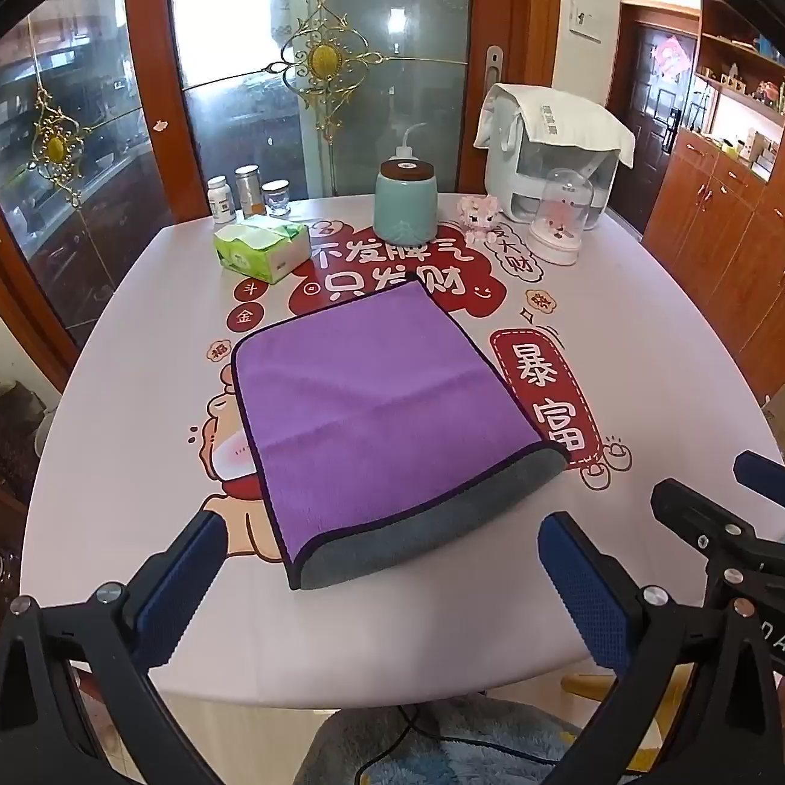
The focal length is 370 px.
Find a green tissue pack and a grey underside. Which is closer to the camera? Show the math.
Green tissue pack: at (259, 244), depth ≈ 49.7 cm
Grey underside: at (441, 520), depth ≈ 32.1 cm
Compare the depths: 32.1 < 49.7
Closer to the camera: grey underside
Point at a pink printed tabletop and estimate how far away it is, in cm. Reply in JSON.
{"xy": [652, 375], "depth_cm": 43.6}
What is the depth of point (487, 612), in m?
0.281
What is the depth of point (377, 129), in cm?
65.1
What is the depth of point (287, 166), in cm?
69.8
